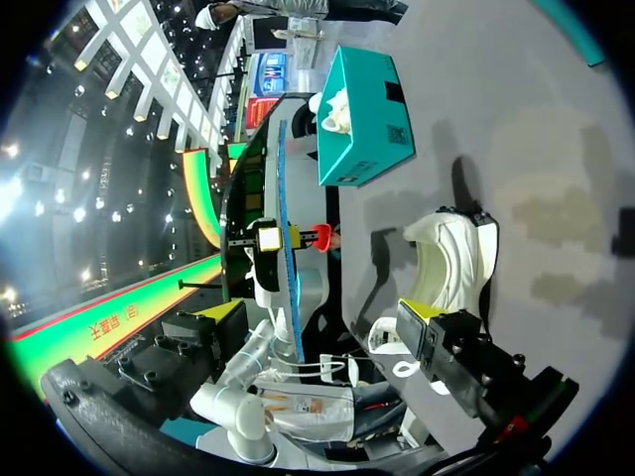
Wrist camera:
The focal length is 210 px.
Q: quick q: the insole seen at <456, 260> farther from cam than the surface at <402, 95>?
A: No.
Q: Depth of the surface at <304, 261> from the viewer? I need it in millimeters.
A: 2650 mm.
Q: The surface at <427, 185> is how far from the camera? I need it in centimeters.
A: 36.4 cm.
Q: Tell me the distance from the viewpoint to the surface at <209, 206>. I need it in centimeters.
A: 598.5 cm.
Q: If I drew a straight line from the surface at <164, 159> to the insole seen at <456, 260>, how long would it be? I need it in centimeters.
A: 743.3 cm.
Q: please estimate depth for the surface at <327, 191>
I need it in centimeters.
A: 273.5 cm.
